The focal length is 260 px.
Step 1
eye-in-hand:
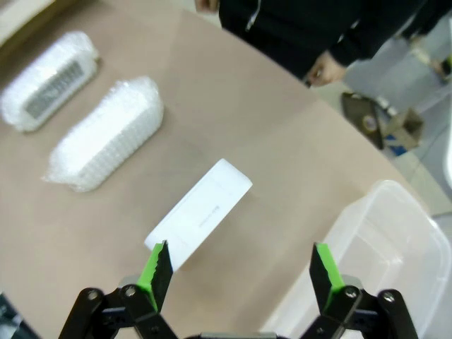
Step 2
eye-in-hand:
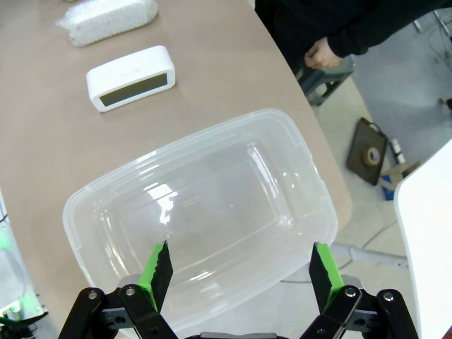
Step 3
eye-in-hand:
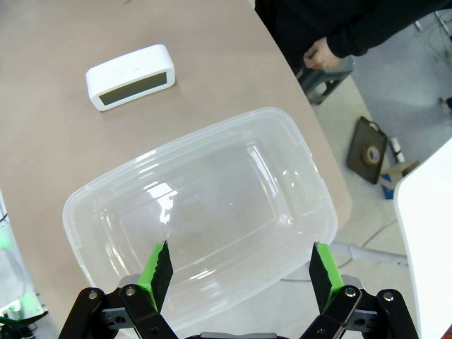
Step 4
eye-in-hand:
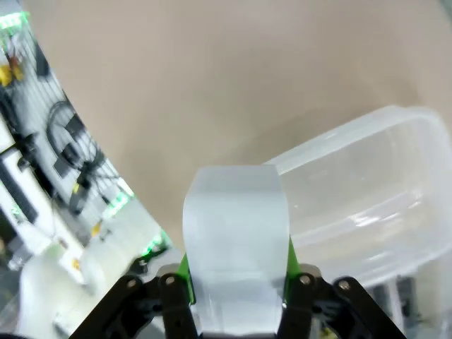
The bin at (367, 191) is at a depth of 13.3 inches.
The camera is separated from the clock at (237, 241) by 4.1 inches.
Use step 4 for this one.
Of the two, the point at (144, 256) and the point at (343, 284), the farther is the point at (144, 256).
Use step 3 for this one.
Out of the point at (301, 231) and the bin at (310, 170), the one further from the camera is the point at (301, 231).
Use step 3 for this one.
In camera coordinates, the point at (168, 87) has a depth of 16.1 inches.
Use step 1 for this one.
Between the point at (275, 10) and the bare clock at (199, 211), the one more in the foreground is the bare clock at (199, 211).
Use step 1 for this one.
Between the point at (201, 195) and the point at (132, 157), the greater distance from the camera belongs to the point at (132, 157).
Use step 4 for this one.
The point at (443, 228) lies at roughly 9.6 inches from the camera.
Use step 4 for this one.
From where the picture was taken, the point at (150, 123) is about 15.3 inches away.
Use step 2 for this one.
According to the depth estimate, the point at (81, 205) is 11.4 inches from the camera.
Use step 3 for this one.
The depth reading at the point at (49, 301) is 12.8 inches.
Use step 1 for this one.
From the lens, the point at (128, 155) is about 13.1 inches away.
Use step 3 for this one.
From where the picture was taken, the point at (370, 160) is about 57.7 inches away.
